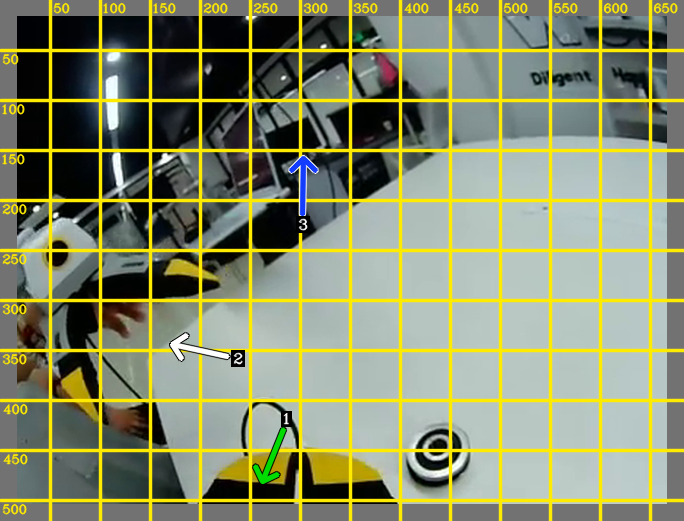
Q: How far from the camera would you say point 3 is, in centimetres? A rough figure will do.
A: 286cm
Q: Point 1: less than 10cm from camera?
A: yes
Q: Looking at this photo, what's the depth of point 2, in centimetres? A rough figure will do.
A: 49cm
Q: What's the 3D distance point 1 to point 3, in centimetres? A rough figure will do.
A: 300cm
